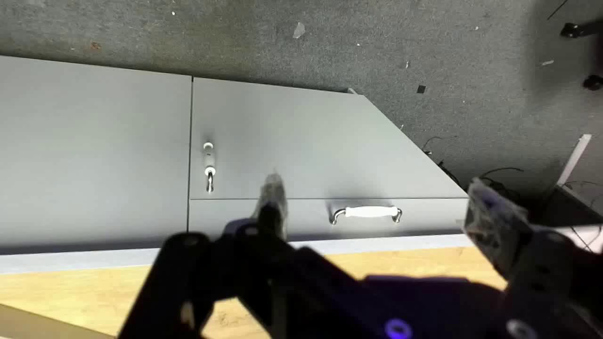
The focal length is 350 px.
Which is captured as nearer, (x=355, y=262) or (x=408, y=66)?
(x=355, y=262)

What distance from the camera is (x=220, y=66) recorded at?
1063 mm

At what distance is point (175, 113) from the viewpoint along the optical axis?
0.705 meters

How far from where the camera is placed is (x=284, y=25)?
104.5cm

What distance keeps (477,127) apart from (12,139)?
1488 mm

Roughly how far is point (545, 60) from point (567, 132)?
0.437m

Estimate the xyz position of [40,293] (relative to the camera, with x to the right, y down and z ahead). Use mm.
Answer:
(-294, 138, 386)

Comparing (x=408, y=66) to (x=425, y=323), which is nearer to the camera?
(x=425, y=323)

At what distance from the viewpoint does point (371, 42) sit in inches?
44.74

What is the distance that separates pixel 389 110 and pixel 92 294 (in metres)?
1.109

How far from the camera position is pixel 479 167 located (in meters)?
1.560

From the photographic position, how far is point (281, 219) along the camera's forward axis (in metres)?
0.135

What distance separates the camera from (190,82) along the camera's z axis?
851mm

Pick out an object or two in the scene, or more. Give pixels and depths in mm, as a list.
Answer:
- door handle [209, 164]: 571 mm
- white counter drawer handle [370, 212]: 510 mm

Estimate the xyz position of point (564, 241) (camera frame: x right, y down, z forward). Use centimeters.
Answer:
(8.6, 2.4, 11.4)

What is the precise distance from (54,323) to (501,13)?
146.1cm

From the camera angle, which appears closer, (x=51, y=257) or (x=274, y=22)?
(x=51, y=257)

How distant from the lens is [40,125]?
58.1 centimetres
